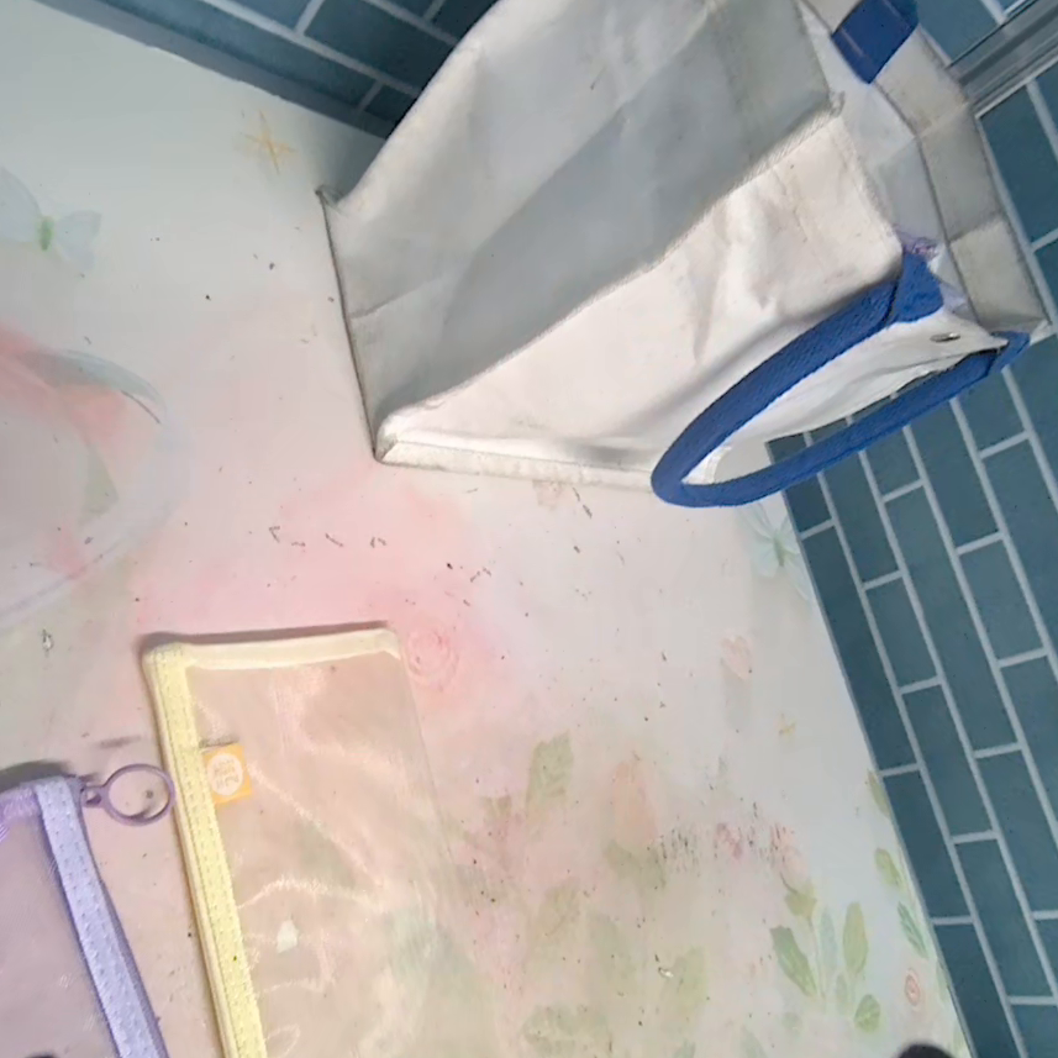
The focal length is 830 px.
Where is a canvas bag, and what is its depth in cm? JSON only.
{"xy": [674, 232], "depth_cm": 32.3}
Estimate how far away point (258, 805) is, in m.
0.327
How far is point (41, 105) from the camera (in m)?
0.359
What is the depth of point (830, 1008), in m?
0.545
